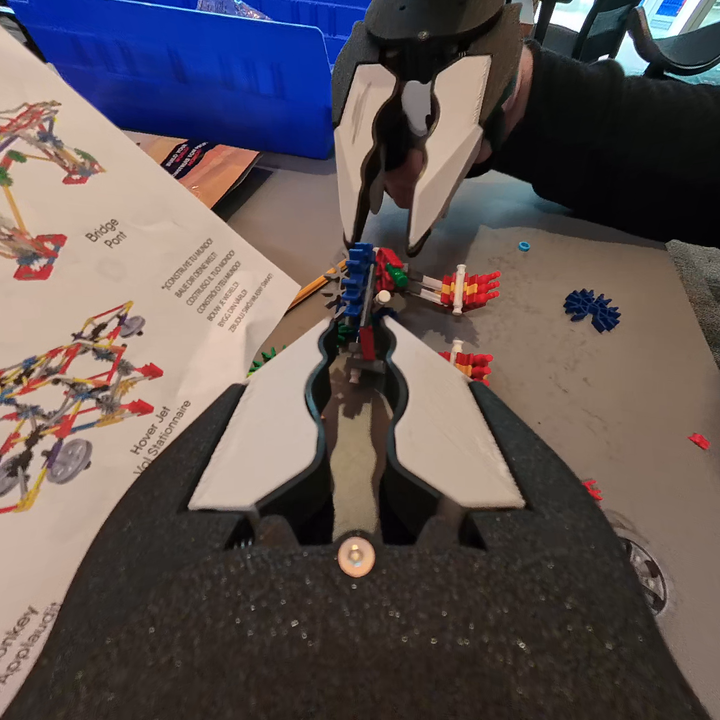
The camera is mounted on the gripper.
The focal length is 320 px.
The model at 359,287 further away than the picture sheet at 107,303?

Yes.

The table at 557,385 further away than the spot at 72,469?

Yes.

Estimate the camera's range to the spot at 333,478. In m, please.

0.169

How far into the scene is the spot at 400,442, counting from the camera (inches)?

3.0

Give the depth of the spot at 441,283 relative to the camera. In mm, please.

188

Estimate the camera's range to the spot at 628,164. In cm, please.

23.9

